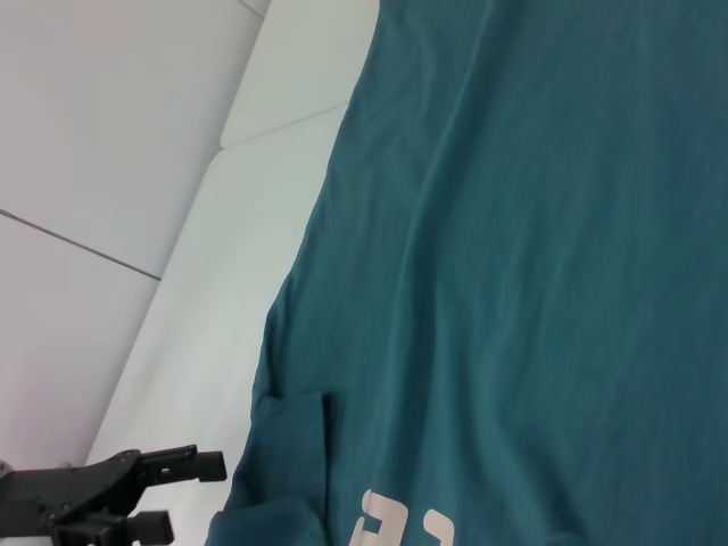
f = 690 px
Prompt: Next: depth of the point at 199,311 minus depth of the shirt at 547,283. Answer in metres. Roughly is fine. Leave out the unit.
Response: 0.37

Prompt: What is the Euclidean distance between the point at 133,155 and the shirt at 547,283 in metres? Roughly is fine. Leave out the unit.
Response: 0.64

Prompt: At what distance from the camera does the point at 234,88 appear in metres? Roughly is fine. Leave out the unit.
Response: 0.94

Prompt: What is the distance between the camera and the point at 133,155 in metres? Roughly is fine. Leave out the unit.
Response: 0.86

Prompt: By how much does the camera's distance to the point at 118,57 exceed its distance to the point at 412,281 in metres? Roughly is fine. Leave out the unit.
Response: 0.41

